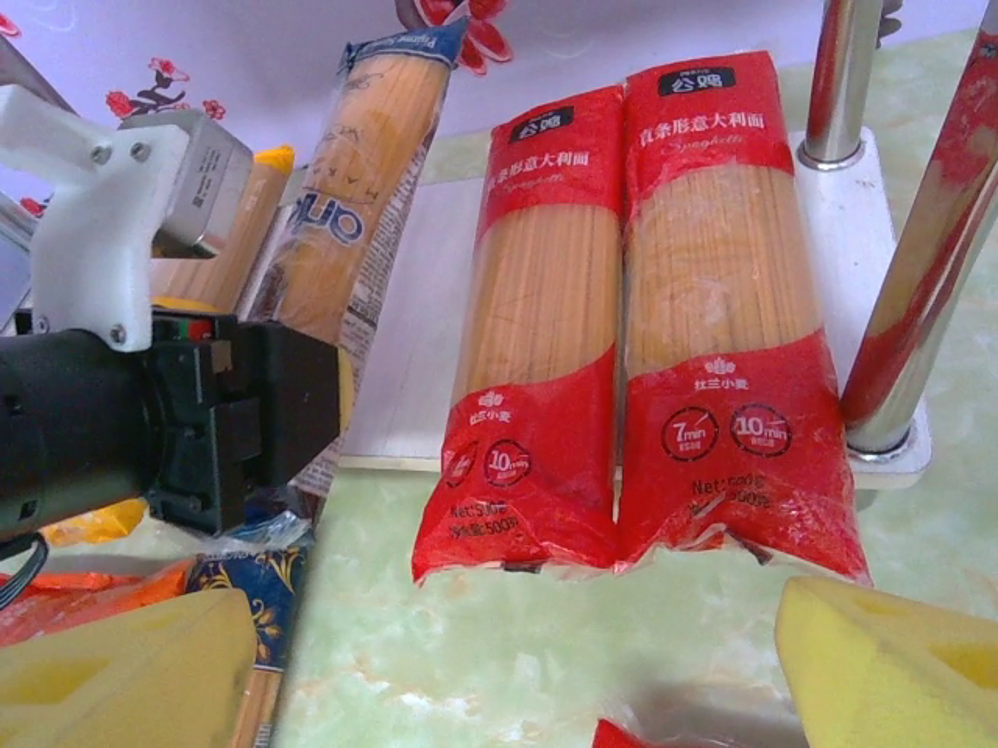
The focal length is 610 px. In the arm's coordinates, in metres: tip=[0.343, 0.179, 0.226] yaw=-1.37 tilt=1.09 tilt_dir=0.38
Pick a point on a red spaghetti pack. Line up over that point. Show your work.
Red spaghetti pack: at (736, 460)
Where the gripper would land: (678, 735)
Offset right in the image ≈ 0.044 m
Offset up in the image ≈ 0.071 m
Image right, in the arm's axes = (cos(yaw), sin(yaw)) = (cos(-1.37), sin(-1.37)) = (0.199, -0.980)
Image up, in the arm's axes = (-sin(yaw), cos(yaw)) = (0.980, 0.199)
Move = offset right * image right + offset up * image up = 0.044 * (0.199, -0.980) + 0.071 * (0.980, 0.199) = (0.078, -0.029) m
Target = tip + move = (0.343, 0.179) + (0.078, -0.029) = (0.421, 0.150) m
Distance to move = sqrt(0.078^2 + (-0.029)^2) = 0.083 m
Lined up to begin with (within 0.02 m)? 0.083 >= 0.02, so no
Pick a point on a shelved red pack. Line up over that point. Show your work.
Shelved red pack: at (521, 499)
Where the gripper would land: (678, 735)
Offset right in the image ≈ -0.033 m
Offset up in the image ≈ 0.070 m
Image right, in the arm's axes = (cos(yaw), sin(yaw)) = (cos(-1.37), sin(-1.37)) = (0.199, -0.980)
Image up, in the arm's axes = (-sin(yaw), cos(yaw)) = (0.980, 0.199)
Move = offset right * image right + offset up * image up = -0.033 * (0.199, -0.980) + 0.070 * (0.980, 0.199) = (0.062, 0.046) m
Target = tip + move = (0.343, 0.179) + (0.062, 0.046) = (0.405, 0.225) m
Distance to move = sqrt(0.062^2 + 0.046^2) = 0.077 m
Lined up to begin with (within 0.02 m)? 0.077 >= 0.02, so no
